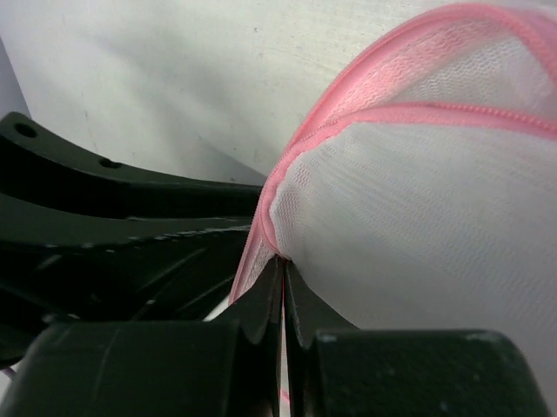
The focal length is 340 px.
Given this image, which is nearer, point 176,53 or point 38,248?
point 38,248

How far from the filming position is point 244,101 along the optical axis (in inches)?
6.30

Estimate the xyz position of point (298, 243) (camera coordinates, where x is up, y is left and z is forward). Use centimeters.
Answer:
(-1.2, -0.6, 14.2)

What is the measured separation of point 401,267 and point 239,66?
0.360 feet

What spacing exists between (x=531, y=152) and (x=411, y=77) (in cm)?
3.8

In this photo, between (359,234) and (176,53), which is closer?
(359,234)

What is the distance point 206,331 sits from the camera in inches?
1.34

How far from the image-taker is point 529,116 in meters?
0.08

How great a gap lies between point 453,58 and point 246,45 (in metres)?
0.09

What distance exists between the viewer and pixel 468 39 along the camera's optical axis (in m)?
0.09

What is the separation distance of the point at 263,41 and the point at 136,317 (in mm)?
123

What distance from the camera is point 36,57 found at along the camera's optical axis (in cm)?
37.9

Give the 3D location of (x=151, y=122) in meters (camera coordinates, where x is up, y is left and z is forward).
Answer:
(0.064, 0.094, 0.238)

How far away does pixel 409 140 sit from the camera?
0.10 m

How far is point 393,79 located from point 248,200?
3.27 inches

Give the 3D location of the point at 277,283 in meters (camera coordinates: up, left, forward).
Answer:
(-0.022, 0.003, 0.109)

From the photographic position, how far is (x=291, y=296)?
3.81 inches

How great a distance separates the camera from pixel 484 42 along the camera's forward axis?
8.4cm

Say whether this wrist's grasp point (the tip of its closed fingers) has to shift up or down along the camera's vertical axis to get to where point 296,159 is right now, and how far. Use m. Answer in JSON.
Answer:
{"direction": "up", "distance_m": 0.038}

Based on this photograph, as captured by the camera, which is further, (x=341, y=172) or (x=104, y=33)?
(x=104, y=33)

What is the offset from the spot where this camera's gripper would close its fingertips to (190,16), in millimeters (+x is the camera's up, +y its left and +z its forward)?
(113, 45, 14)

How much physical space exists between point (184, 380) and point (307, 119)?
113mm

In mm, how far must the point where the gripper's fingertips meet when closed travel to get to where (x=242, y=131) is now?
66

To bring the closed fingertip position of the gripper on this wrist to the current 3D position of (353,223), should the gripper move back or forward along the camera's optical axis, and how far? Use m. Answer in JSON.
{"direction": "back", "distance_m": 0.023}

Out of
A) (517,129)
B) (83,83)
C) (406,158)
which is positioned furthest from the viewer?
(83,83)

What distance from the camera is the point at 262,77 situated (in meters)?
0.15

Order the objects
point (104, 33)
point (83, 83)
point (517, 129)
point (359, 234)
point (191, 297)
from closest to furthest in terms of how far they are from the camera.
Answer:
point (517, 129), point (359, 234), point (191, 297), point (104, 33), point (83, 83)
